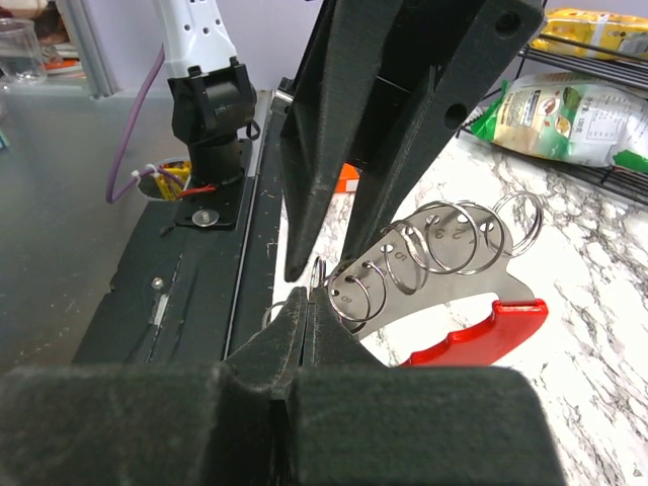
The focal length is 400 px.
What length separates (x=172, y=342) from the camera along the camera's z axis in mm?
347

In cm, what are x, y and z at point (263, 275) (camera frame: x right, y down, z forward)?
(-6.5, 3.2, 41.2)

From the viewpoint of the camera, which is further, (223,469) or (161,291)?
(161,291)

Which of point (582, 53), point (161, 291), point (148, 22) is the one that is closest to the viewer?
point (161, 291)

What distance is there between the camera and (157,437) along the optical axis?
3.1cm

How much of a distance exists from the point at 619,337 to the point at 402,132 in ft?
1.17

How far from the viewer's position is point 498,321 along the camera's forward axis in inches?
6.30

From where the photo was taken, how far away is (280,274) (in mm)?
412

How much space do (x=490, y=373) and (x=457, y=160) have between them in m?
0.60

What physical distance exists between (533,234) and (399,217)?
157 mm

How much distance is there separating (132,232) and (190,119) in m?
0.14

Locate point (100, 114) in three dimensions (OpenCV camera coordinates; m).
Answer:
(-0.374, -0.215, 0.651)

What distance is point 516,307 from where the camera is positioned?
0.514 ft

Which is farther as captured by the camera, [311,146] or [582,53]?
[582,53]

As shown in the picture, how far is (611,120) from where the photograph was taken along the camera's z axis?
0.49m

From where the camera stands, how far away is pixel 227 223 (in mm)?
456

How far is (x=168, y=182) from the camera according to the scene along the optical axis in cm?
52.0

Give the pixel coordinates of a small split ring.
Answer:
(318, 271)
